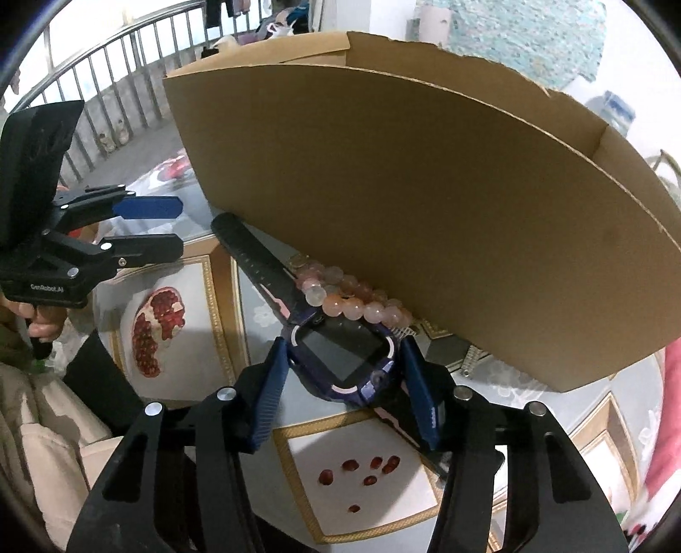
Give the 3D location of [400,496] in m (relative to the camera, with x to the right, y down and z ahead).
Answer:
(0.022, 0.092, 0.081)

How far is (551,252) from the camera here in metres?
0.06

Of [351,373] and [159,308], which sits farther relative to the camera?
[159,308]

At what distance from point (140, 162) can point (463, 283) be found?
1881 millimetres

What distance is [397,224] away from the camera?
0.09m

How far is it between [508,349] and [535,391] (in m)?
0.03

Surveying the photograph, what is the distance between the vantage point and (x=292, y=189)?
0.11 metres

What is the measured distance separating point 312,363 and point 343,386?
0.62 inches

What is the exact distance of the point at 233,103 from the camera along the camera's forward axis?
8.7 cm

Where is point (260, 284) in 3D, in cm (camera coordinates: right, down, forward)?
(-4.6, 0.3, 13.3)

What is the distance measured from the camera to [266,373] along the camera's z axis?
83 mm

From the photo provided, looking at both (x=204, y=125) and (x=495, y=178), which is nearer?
(x=495, y=178)

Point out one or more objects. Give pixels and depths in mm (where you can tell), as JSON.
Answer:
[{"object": "tall cardboard box", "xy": [404, 204], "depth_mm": 84}, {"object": "pink bead bracelet", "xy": [353, 302]}, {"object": "dark purple smartwatch", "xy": [345, 357], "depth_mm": 103}, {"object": "railing", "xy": [107, 85]}, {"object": "small sparkly strip", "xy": [473, 357], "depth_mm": 116}]

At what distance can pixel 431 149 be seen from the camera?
0.207 ft

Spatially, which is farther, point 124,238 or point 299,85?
point 124,238

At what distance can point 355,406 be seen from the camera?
0.343 ft

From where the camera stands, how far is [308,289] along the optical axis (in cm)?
12.4

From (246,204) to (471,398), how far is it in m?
0.15
